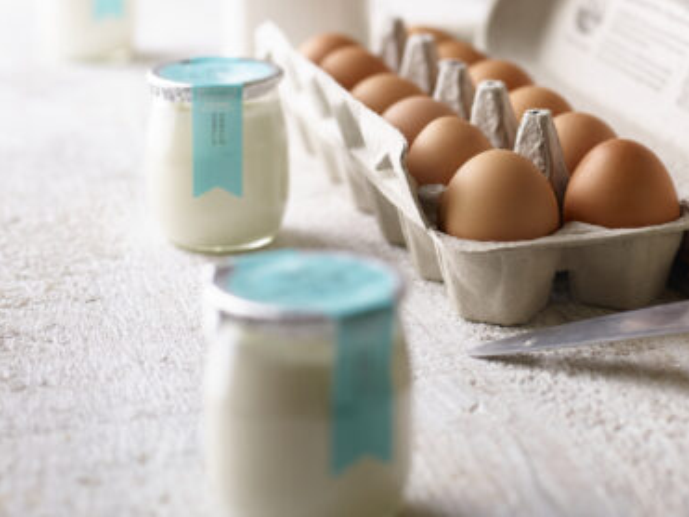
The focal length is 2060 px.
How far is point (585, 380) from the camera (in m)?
0.774
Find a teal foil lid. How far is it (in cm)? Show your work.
Pixel: (353, 333)
Opposite edges: (277, 251), (392, 456)
Apparent size = √((392 − 277)² + (456 − 251)²) = 235 px
Physical size ≈ 7.4 cm
Depth = focal length × physical size ÷ apparent size = 2060 × 7.4 ÷ 235 = 64.9 cm
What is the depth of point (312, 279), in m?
0.667
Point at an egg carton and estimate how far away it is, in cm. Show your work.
Pixel: (442, 253)
Opposite edges: (257, 45), (639, 305)
Apparent size = √((639 − 257)² + (305 − 45)²) = 462 px
Physical size ≈ 18.5 cm
Depth = focal length × physical size ÷ apparent size = 2060 × 18.5 ÷ 462 = 82.5 cm
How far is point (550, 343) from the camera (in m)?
0.777
